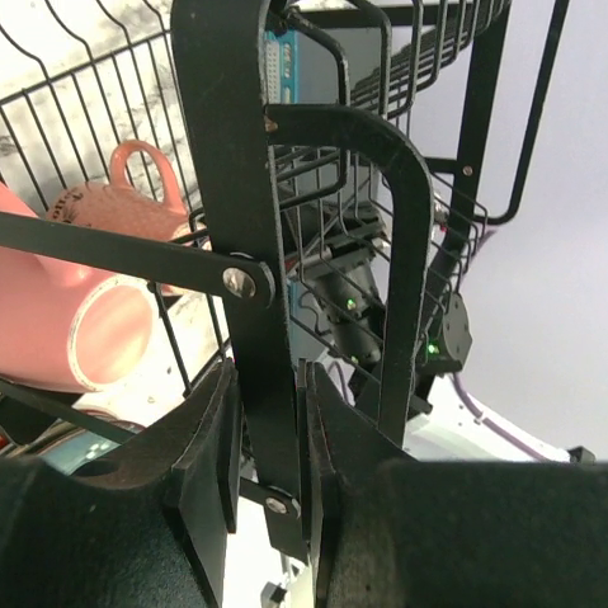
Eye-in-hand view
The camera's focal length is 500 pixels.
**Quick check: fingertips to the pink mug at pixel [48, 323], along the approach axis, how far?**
6.6 cm along the approach axis.

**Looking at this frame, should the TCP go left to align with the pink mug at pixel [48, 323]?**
Yep.

